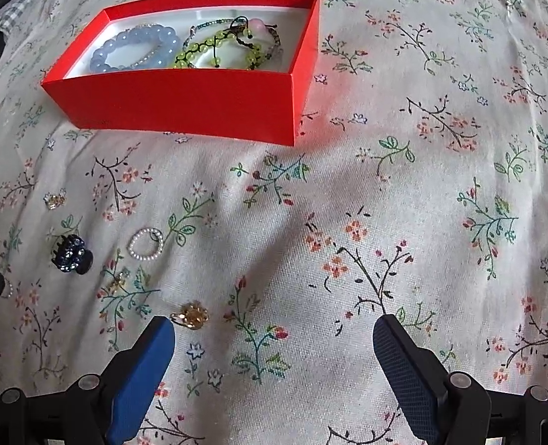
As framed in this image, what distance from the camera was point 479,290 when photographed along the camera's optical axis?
133mm

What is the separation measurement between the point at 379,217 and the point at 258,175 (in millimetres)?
69

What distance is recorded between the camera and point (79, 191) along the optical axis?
180 millimetres

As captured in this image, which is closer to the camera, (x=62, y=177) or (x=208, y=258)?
(x=208, y=258)

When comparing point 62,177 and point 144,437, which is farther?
point 62,177

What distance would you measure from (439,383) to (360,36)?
237mm

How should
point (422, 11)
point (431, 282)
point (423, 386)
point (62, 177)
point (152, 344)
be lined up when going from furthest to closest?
point (422, 11) → point (62, 177) → point (431, 282) → point (152, 344) → point (423, 386)

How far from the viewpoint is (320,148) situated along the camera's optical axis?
0.556 ft

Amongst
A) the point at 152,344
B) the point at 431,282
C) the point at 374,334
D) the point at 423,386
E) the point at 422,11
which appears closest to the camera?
the point at 423,386

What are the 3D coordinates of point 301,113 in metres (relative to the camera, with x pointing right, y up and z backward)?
(0.017, 0.067, -0.178)

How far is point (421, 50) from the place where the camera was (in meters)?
0.193

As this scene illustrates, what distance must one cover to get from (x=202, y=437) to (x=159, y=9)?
0.935ft

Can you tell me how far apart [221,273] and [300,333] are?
50mm

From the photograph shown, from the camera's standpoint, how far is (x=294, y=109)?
0.498 ft

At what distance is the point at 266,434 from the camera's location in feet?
0.381

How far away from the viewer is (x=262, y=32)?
168mm

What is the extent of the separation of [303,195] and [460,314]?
0.105 metres

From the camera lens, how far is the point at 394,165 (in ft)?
0.520

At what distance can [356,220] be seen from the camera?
0.150 m

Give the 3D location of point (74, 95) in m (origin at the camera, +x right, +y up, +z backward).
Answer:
(-0.134, 0.088, -0.162)

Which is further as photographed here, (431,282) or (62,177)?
(62,177)

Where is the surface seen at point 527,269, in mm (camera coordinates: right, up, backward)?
(150, -25, -133)

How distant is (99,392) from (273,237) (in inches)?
4.29
